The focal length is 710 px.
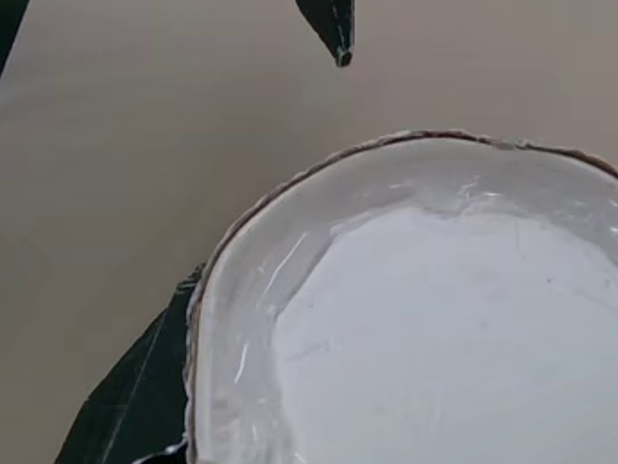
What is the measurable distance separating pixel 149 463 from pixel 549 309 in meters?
0.046

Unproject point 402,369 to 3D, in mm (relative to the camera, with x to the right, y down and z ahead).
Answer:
(11, 16, 79)

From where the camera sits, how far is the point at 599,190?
0.083m

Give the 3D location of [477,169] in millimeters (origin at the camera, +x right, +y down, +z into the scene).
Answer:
(21, -8, 87)

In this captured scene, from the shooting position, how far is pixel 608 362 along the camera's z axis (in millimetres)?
75

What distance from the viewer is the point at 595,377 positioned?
2.94 inches

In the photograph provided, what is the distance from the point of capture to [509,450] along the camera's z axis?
2.88 inches

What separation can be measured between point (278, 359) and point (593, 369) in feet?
0.115

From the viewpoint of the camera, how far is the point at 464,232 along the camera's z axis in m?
0.087

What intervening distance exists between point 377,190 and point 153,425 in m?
0.039

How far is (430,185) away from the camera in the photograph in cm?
8.9

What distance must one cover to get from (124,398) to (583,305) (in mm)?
51

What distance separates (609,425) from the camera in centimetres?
7.1

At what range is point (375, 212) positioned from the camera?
0.296 feet

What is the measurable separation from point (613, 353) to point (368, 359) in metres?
0.027

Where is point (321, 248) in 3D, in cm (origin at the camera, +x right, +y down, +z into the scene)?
(0.2, 0.2, 8.8)

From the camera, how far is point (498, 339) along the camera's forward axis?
80 mm

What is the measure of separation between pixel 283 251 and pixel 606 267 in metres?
0.039
